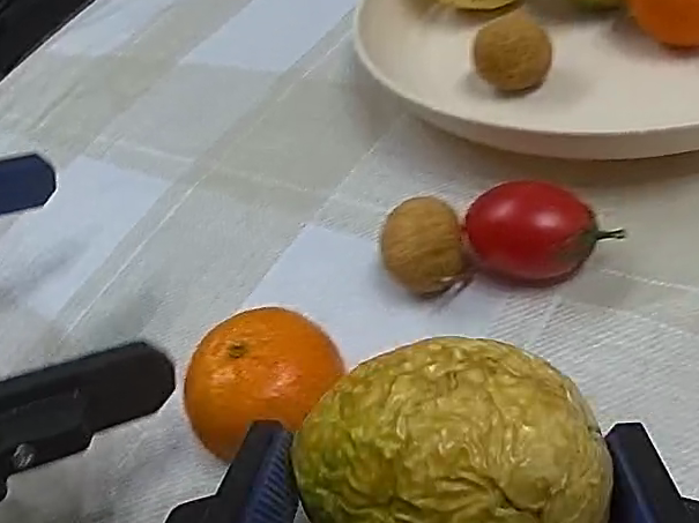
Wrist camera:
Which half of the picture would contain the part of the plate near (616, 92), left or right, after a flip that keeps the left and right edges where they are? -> Right
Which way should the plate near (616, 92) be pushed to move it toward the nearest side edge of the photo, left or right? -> Right
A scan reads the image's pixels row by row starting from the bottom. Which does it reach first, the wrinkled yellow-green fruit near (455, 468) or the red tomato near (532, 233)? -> The wrinkled yellow-green fruit
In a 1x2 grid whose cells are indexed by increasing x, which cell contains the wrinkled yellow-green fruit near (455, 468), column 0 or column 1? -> Column 1
